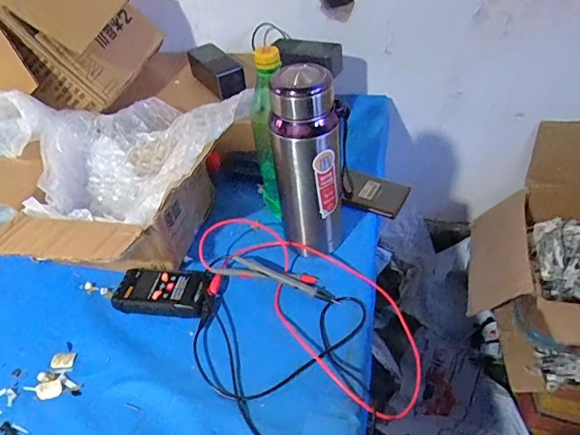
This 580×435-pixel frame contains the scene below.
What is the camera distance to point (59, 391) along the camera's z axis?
1.639 ft

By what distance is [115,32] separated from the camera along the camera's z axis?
2.459 feet

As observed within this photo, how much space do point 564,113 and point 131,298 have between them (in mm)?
1053

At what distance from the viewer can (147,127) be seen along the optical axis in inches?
26.39

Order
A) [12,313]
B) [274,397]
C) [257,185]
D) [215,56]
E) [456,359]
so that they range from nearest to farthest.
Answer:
[274,397]
[12,313]
[257,185]
[215,56]
[456,359]

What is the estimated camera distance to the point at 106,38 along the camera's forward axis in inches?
28.94

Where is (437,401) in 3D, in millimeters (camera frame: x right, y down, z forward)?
(324, 404, 1014)

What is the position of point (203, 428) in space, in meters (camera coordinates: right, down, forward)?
(-0.086, 0.208, 0.455)

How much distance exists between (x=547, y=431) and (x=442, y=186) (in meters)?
0.629

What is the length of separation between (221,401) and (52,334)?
0.239 metres

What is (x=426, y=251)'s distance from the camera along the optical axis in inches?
40.64

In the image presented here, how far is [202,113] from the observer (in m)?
0.614

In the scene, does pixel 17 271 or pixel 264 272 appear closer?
pixel 264 272

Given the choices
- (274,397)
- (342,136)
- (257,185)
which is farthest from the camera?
(257,185)

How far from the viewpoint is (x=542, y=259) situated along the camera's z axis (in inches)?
37.21

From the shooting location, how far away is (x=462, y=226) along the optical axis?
1.099 meters

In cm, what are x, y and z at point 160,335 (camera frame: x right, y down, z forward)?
(-15.1, 13.7, 53.6)

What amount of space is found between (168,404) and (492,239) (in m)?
0.768

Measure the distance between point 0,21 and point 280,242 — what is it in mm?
487

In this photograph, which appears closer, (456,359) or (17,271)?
(17,271)

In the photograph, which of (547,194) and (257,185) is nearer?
(257,185)

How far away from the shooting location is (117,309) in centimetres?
56.5

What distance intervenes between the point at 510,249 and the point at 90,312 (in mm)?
813
